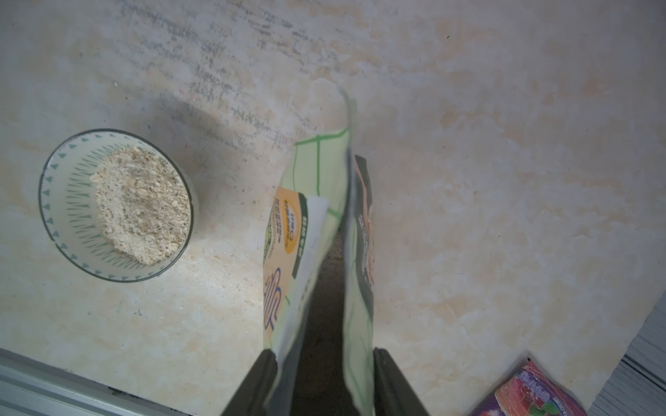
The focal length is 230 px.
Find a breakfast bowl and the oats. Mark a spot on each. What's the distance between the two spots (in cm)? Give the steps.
Breakfast bowl: at (57, 201), depth ≈ 18.6 cm
Oats: at (142, 205), depth ≈ 20.0 cm
Difference in the image plane ≈ 5.7 cm
Depth difference = 20.0 - 18.6 = 1.4 cm
Distance = sqrt(difference in the image plane^2 + depth difference^2) = sqrt(5.7^2 + 1.4^2) = 5.9 cm
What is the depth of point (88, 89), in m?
0.230
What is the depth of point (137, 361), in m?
0.273
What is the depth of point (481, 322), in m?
0.286
